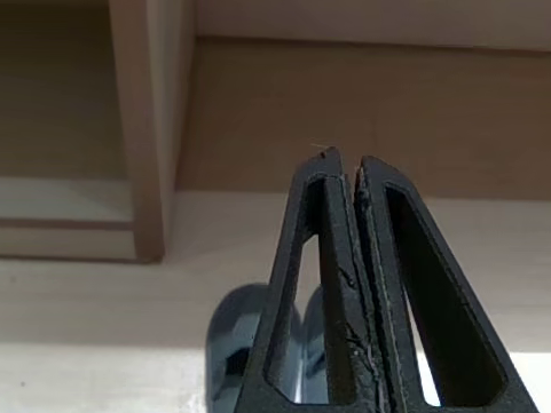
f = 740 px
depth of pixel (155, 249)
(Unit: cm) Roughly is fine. ~93 cm
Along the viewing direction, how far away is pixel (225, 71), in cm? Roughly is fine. ~125 cm
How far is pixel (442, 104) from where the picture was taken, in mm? ~1210 mm
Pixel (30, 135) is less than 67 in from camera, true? yep
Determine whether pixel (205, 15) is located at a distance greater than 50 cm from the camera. yep
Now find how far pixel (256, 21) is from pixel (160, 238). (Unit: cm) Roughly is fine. ~53 cm
